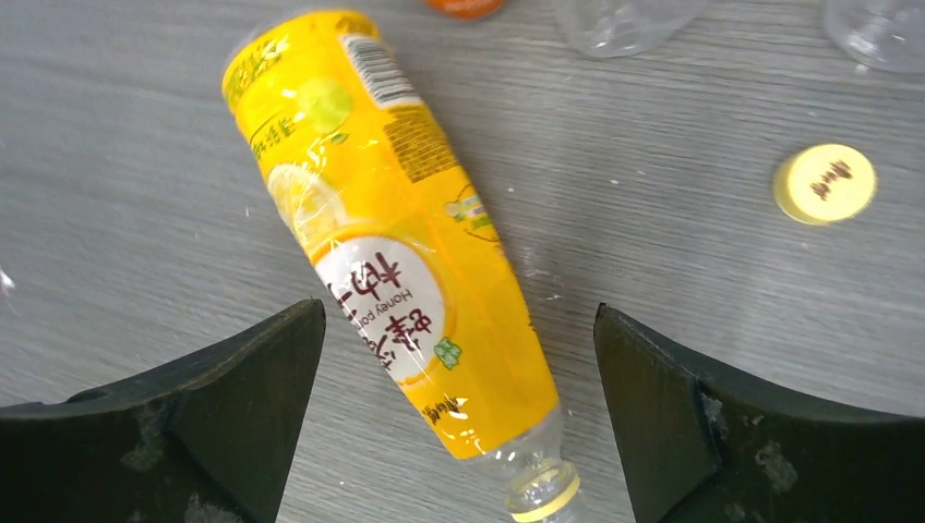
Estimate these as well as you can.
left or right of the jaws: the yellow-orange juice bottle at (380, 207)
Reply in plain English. To line up with the yellow-orange juice bottle at (380, 207), the gripper must shift left.
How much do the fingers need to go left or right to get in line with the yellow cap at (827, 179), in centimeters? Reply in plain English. The side-to-side move that centers the gripper on the yellow cap at (827, 179) is 14.0 centimeters to the right.
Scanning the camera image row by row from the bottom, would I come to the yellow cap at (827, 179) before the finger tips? No.
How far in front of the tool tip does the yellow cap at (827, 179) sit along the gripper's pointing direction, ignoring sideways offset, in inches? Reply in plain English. Along the gripper's pointing direction, the yellow cap at (827, 179) lies ahead of the fingertips by 2.2 inches.
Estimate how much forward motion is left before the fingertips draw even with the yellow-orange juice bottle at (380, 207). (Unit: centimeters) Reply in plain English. Only counting the approach direction, the yellow-orange juice bottle at (380, 207) is forward of the fingertip plane by 3.8 centimeters.
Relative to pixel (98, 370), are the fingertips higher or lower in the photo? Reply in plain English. In the photo, the fingertips appear higher than pixel (98, 370).
